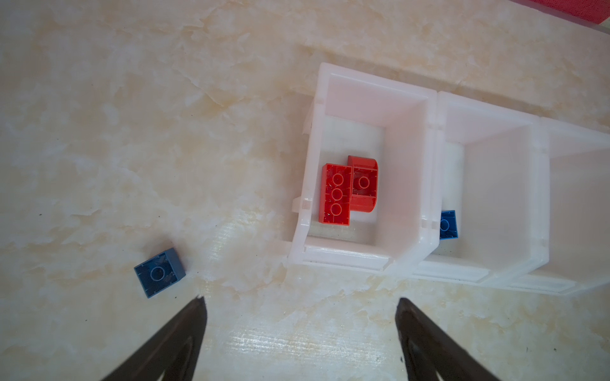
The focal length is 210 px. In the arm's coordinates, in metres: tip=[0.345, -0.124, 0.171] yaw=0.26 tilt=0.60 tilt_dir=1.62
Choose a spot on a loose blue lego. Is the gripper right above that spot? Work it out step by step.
Loose blue lego: pixel (159, 273)
Going straight down, the gripper lands at: (278, 249)
Gap right in the picture ~ -0.120 m
Gap up in the picture ~ -0.016 m
Picture right, in the arm's axes = (cos(yaw), sin(yaw)) = (cos(0.26), sin(0.26)) = (0.966, 0.257)
Picture up, in the arm's axes = (-sin(yaw), cos(yaw)) = (-0.257, 0.966)
Move = gap right * picture right + gap up * picture up = -0.120 * (0.966, 0.257) + (-0.016) * (-0.257, 0.966) = (-0.112, -0.046) m
Target = tip + move = (0.345, -0.124) + (-0.112, -0.046) = (0.233, -0.170) m
Distance to move = sqrt((-0.112)**2 + (-0.046)**2) = 0.121 m
Lined up (within 0.02 m)? 0.121 >= 0.02, so no
